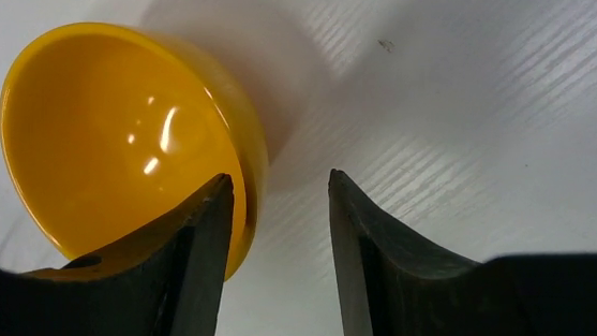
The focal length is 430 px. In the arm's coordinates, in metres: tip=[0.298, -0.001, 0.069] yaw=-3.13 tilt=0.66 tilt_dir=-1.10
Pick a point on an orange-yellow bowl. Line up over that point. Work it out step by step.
Orange-yellow bowl: pixel (118, 122)
Where the gripper would land: (317, 142)
Offset right in the image: about -0.087 m
Offset up in the image: about 0.009 m
Image right, in the arm's axes = (cos(yaw), sin(yaw)) = (cos(-3.13), sin(-3.13)) = (-1.000, -0.012)
Image up, in the arm's axes = (-sin(yaw), cos(yaw)) = (0.012, -1.000)
Move = offset right * image right + offset up * image up = -0.087 * (-1.000, -0.012) + 0.009 * (0.012, -1.000) = (0.087, -0.008) m
New position = tip + move = (0.298, -0.001) + (0.087, -0.008) = (0.385, -0.009) m
Distance to move = sqrt(0.087^2 + (-0.008)^2) = 0.087 m
Lined up before the move (within 0.02 m)? 0.087 >= 0.02, so no
